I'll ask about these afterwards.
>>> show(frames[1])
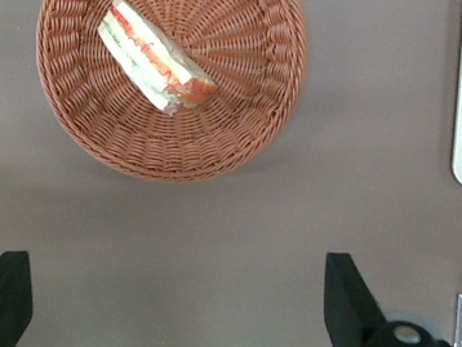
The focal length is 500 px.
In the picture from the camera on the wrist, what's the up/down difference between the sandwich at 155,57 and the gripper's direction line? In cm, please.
up 3.8cm
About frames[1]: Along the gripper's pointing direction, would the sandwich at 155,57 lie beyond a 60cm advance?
nope
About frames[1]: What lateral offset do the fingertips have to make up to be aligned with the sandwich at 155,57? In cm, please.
left 4.9cm
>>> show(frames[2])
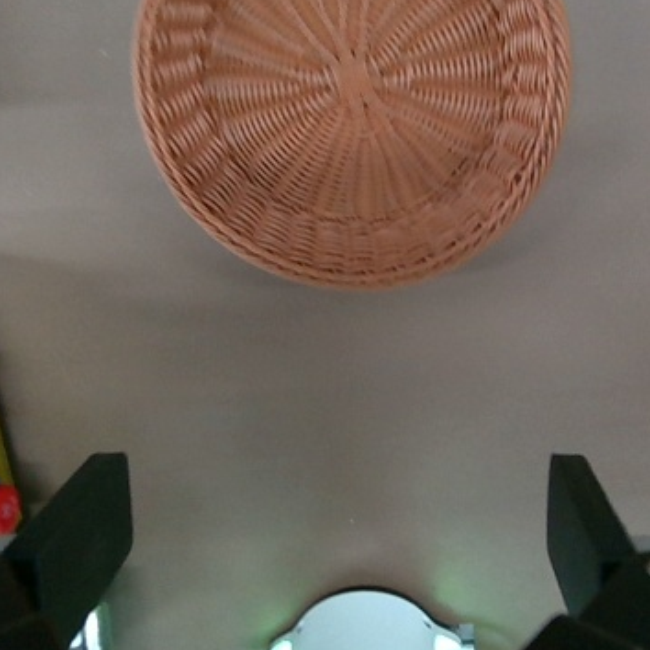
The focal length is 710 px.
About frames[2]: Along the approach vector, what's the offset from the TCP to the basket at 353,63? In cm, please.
about 37.9cm
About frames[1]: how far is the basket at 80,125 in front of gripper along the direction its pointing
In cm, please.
about 40.7cm
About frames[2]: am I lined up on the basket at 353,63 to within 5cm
nope
